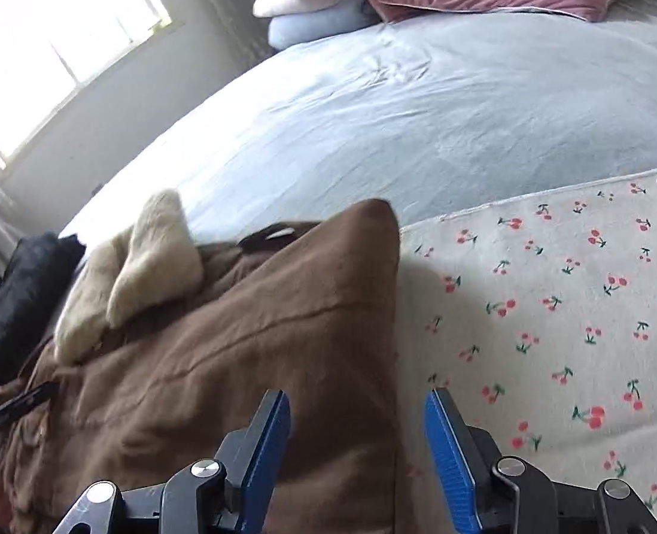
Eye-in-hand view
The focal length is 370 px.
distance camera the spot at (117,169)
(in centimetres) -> 197.3 cm
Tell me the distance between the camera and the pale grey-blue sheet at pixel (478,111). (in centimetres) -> 38.5 cm
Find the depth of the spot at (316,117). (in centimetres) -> 57.0 cm
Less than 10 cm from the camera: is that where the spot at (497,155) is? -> no
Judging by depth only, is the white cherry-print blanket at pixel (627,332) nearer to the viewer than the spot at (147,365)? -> yes
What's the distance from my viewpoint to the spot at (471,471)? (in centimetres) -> 6.9 cm
